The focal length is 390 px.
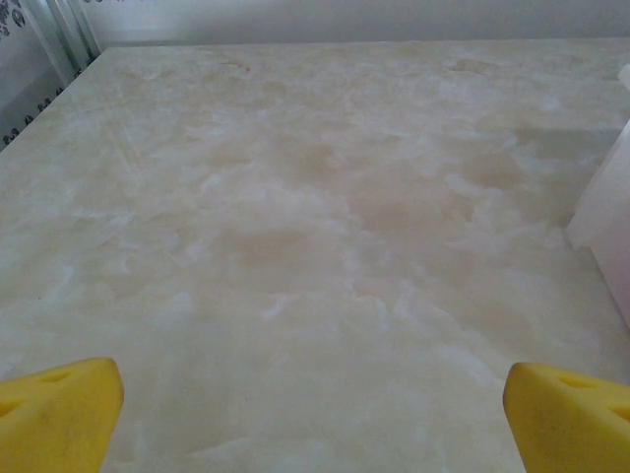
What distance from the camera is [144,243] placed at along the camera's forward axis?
0.711 feet

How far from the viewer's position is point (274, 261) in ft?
0.666

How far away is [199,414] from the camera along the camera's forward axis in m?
0.153

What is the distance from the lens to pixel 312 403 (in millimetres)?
154

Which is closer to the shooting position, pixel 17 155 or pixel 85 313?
pixel 85 313

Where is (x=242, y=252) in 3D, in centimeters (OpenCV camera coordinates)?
(-3.5, 0.7, 20.8)

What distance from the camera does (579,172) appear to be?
236 millimetres

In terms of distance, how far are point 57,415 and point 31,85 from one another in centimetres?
43.6

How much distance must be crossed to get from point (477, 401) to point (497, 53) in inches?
12.67

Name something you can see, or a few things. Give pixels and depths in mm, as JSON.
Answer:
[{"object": "white tray wall", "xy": [605, 211], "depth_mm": 175}]

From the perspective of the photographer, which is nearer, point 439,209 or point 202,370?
point 202,370

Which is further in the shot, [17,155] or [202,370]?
[17,155]

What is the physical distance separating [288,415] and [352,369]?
1.26 inches

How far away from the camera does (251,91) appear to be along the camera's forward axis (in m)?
0.327

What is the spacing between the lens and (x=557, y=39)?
14.25 inches

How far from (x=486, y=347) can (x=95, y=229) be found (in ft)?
0.713

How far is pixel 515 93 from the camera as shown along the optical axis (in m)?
0.301

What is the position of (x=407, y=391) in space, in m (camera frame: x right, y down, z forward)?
(0.040, 0.061, 0.155)
